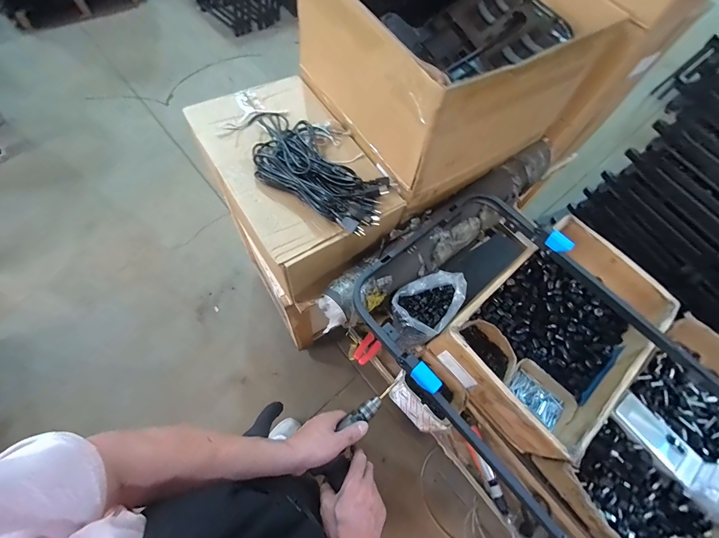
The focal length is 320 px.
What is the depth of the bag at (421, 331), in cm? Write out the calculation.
Edges: (393, 323), (467, 283)
True size ≈ 21.6 cm
Size in the image = sqrt((467 - 393)^2 + (323 - 283)^2) = 84 px
Distance = focal length * true size / size in the image = 320 * 21.6 / 84 = 82.3 cm
